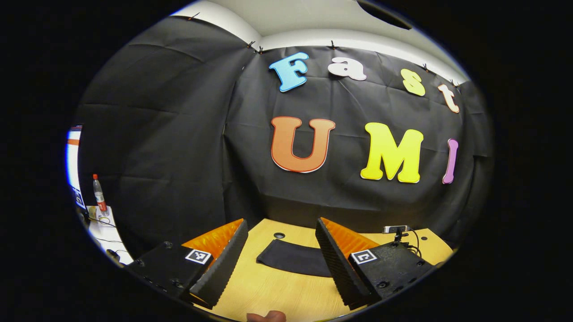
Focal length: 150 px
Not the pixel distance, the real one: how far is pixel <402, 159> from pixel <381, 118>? Somewhere around 23.3 centimeters.
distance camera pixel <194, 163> I'd say 65.4 centimeters.
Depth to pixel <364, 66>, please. Its depth is about 51.8 centimeters.
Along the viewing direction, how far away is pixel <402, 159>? I'd estimate 48.6 centimeters.
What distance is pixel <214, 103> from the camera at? Roughly 68.9 centimeters from the viewpoint.
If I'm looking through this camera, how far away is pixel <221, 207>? It's about 73.4 centimeters away.
